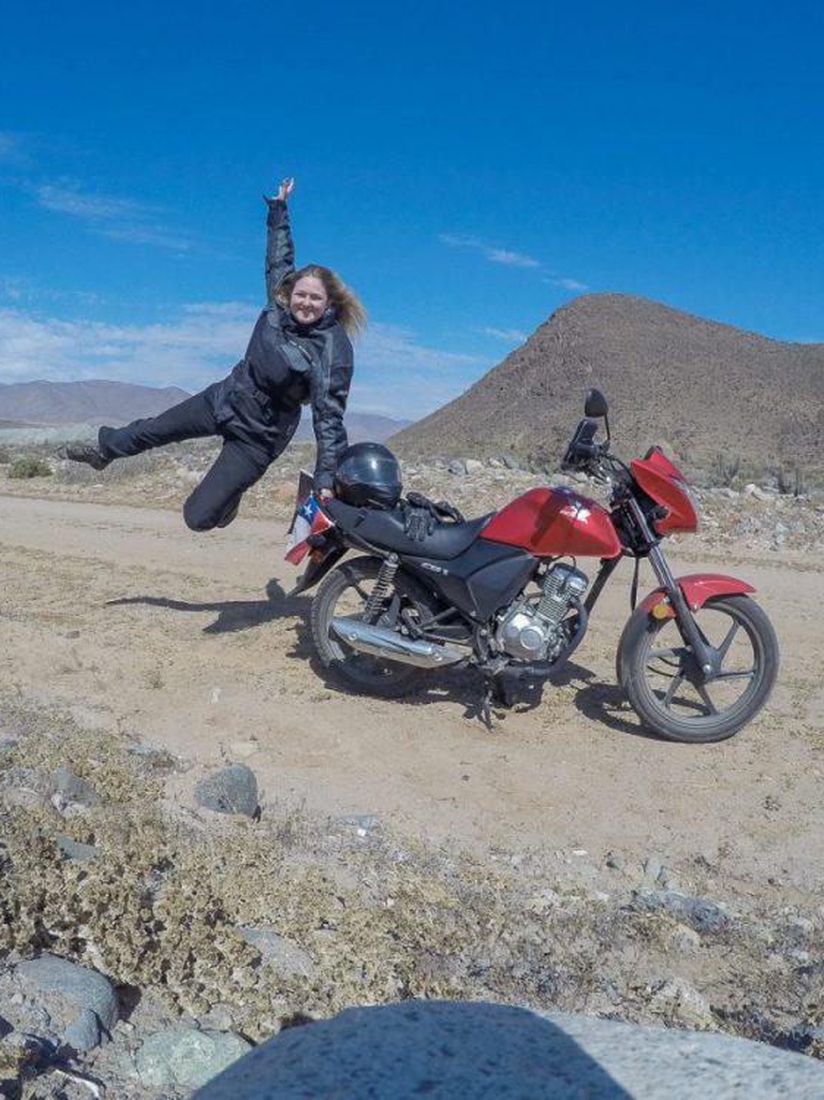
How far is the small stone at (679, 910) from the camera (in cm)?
372.4
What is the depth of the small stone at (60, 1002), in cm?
269.5
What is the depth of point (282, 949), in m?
3.082
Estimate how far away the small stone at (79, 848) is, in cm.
359.2
